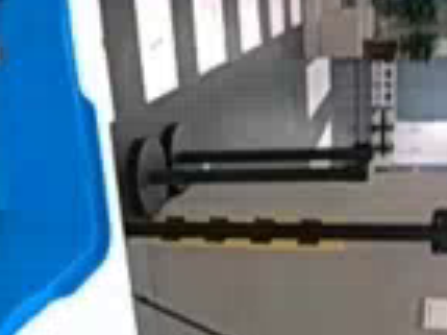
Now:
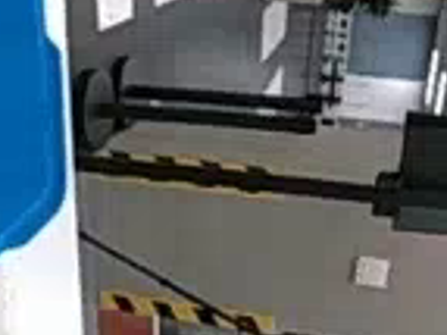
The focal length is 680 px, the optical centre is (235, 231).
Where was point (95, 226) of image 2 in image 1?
[155, 292]
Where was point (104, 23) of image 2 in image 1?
[151, 95]
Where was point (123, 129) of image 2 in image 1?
[177, 195]
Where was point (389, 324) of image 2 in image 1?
out of view
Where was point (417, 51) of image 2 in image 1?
out of view
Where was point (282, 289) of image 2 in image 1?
out of view
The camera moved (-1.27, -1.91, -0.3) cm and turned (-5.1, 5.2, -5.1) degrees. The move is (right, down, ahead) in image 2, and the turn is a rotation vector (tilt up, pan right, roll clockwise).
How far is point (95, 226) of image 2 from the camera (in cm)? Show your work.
Same point in image 1: (155, 292)
Lens distortion: small
Corrected for the turn = (155, 292) rotated by (5.1, -5.2, 5.1) degrees = (90, 222)
Disparity in x = 90 - 95 = -5 px, too small to triangulate
Estimated depth ≈ 287.0 cm
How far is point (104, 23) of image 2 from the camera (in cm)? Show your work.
Same point in image 1: (151, 95)
Lens distortion: small
Corrected for the turn = (151, 95) rotated by (5.1, -5.2, 5.1) degrees = (101, 18)
Disparity in y = 18 - 23 = -5 px, too small to triangulate
Estimated depth ≈ 277.8 cm
